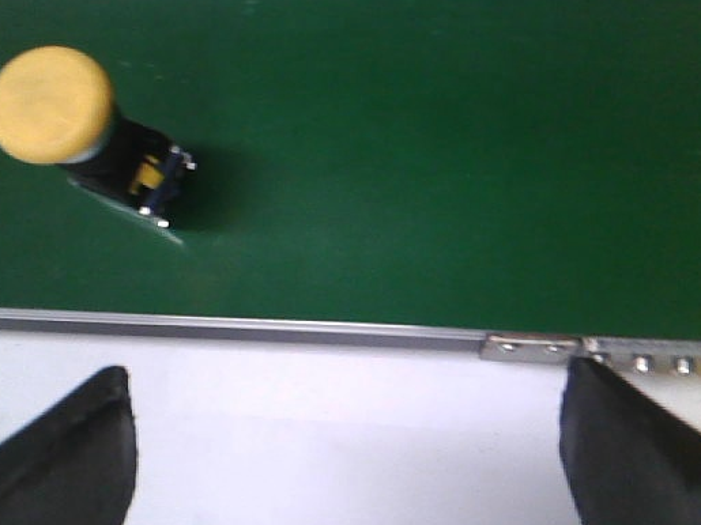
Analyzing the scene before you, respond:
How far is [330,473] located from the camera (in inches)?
12.03

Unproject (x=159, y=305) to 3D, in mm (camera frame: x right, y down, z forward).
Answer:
(-73, 16, 258)

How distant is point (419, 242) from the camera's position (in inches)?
9.93

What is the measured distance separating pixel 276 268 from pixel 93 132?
0.088 m

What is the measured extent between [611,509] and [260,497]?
233 millimetres

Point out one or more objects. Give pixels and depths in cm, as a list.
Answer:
- yellow button [79,124]: 19.0 cm

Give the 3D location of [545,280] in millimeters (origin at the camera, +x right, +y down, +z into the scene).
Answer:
(70, 7, 243)

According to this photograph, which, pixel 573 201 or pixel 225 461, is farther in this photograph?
pixel 225 461

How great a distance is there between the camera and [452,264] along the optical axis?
24.9 centimetres

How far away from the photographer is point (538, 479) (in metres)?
0.295

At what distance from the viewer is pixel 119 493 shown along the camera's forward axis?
0.105 m

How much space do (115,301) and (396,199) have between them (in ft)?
0.381

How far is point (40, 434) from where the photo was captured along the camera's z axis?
0.090 metres

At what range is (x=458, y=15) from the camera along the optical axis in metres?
0.271

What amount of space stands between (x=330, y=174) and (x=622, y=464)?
0.185 m

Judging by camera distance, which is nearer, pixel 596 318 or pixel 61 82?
pixel 61 82

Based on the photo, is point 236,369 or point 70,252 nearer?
point 70,252

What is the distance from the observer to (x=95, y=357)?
1.085ft
